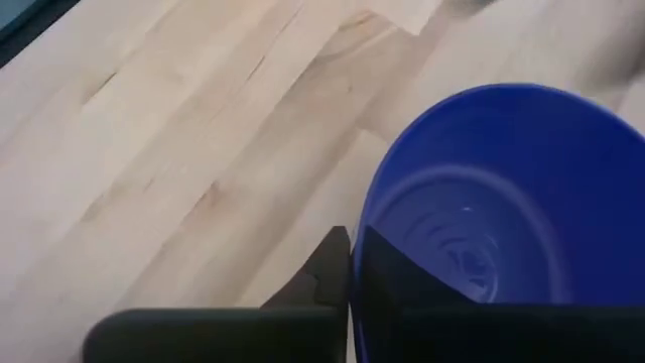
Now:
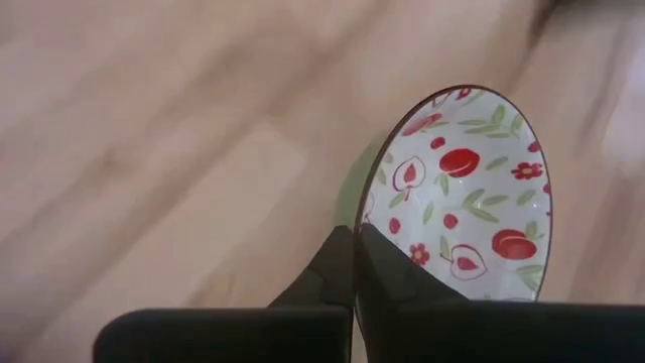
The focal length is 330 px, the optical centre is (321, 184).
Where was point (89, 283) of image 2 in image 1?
hidden
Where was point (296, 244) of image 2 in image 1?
hidden
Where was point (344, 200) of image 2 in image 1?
hidden
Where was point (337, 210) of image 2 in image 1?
hidden
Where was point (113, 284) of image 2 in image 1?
hidden
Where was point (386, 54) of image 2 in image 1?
[489, 59]
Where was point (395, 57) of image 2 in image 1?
[499, 61]
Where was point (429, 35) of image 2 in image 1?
[535, 30]
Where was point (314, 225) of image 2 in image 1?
hidden
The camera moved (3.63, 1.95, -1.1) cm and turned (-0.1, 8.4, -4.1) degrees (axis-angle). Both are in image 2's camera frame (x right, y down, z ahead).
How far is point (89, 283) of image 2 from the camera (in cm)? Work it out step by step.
In image 1: hidden, so can't triangulate
Estimated depth ≈ 16.6 cm
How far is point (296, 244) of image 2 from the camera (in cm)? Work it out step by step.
In image 1: hidden, so can't triangulate
Estimated depth ≈ 19.4 cm
